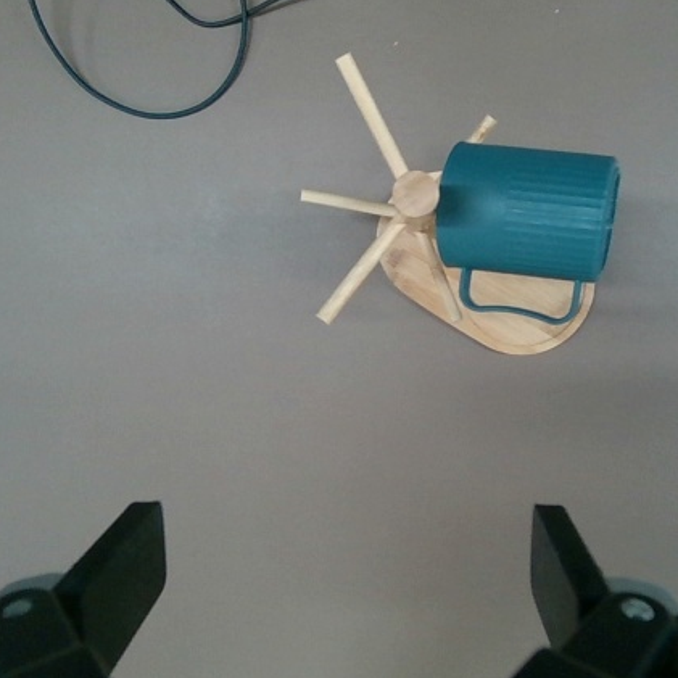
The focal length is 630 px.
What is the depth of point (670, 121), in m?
0.594
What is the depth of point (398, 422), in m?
0.626
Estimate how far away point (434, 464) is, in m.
0.628
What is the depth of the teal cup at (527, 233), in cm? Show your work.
True span ≈ 10.0 cm
Edges: (437, 222), (609, 243)
Apparent span = √((609 − 437)² + (243 − 222)²) = 173 px
Depth = focal length × true span / apparent span = 630 × 10.0 / 173 = 36.4 cm
